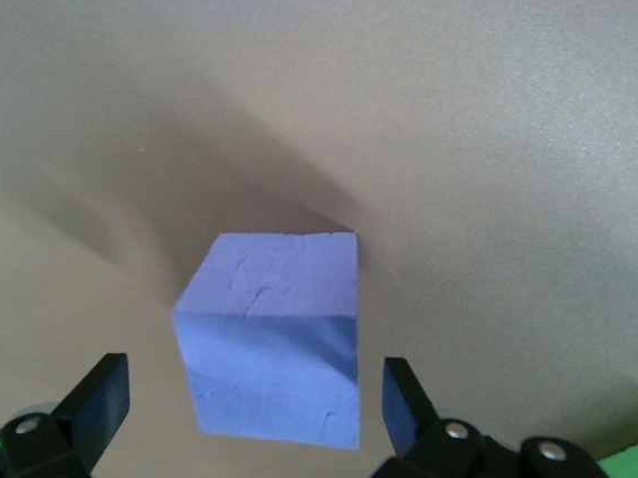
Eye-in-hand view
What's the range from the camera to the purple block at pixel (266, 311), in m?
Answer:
The depth is 0.139 metres.
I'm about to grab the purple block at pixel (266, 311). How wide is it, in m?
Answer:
Probably around 0.059 metres.
